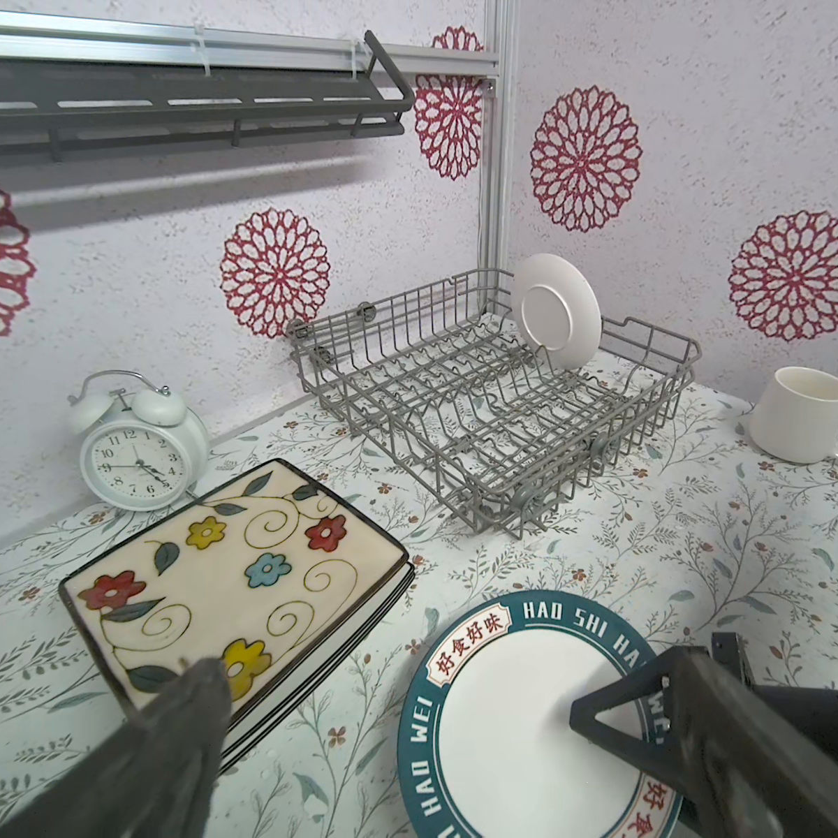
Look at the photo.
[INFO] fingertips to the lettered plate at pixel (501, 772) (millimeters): 285
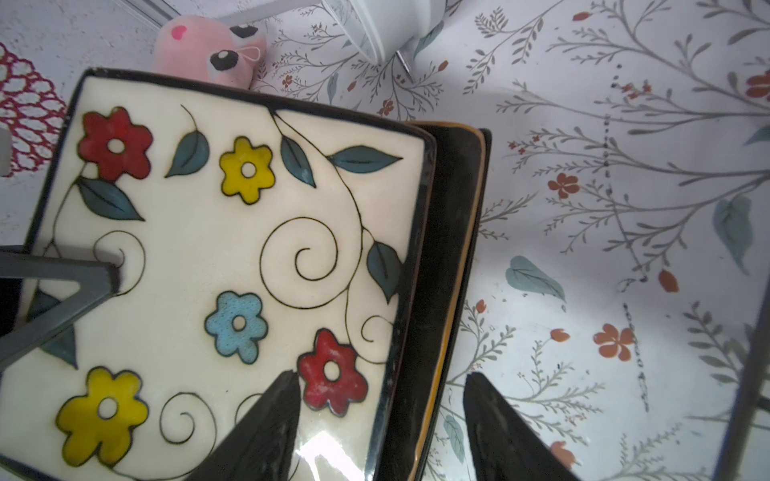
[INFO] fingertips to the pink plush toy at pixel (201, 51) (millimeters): 332
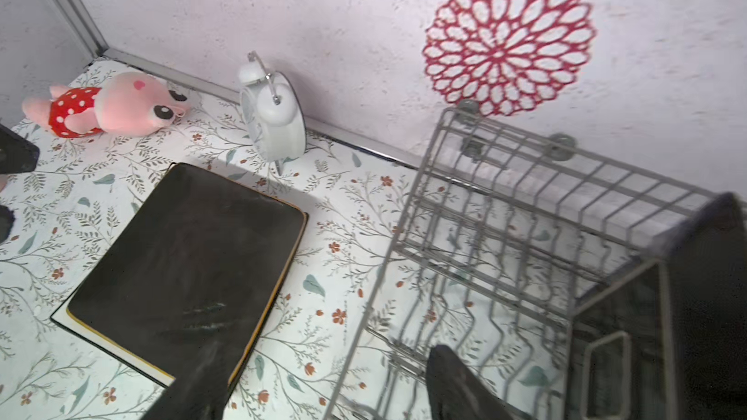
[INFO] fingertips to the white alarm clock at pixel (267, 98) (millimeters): 322
